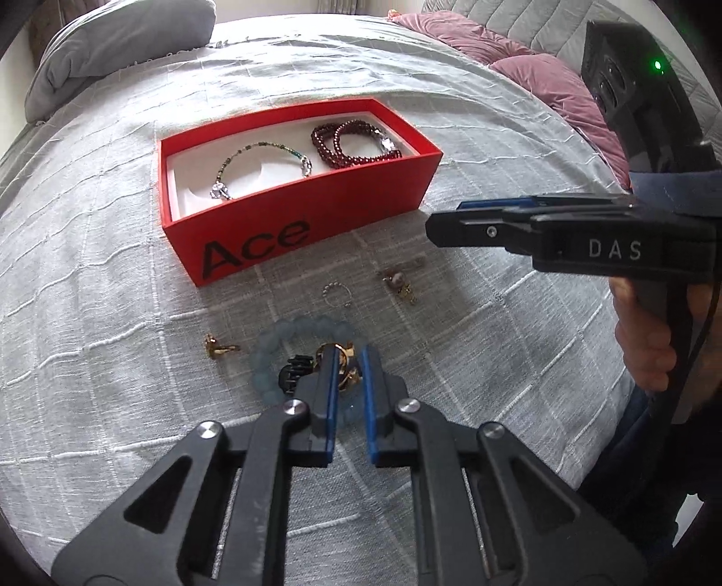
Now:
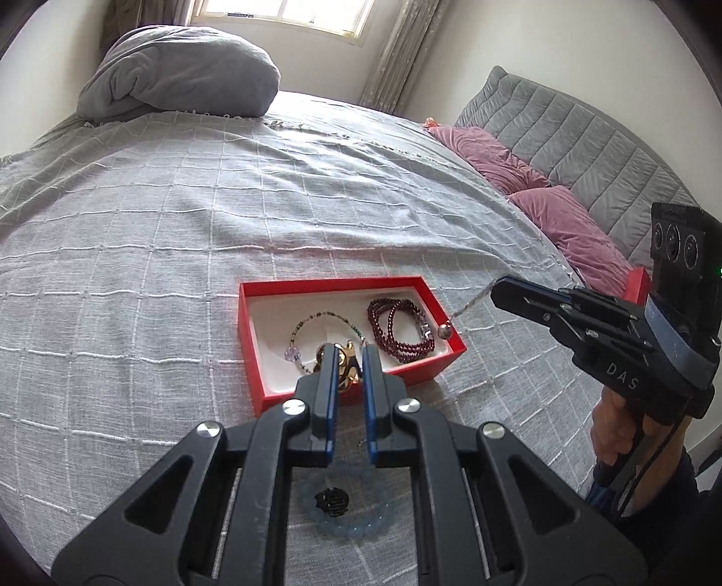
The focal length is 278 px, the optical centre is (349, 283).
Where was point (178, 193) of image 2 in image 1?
[124, 123]
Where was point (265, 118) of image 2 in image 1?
[210, 44]
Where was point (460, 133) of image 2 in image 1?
[426, 17]
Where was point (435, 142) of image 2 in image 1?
[401, 28]
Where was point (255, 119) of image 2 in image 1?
[199, 48]
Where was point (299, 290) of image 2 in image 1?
[226, 132]
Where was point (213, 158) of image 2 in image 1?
[158, 87]
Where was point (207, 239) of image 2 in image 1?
[152, 143]
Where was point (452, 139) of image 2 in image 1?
[418, 22]
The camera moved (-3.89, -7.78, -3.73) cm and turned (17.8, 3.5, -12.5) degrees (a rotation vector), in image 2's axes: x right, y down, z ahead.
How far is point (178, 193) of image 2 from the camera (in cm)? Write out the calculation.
Same point in image 1: (124, 123)
Lens distortion: too large to triangulate
Estimated depth ≈ 32.7 cm
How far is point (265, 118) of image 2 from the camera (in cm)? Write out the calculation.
Same point in image 1: (210, 44)
Lens distortion: too large to triangulate
Estimated depth ≈ 66.9 cm
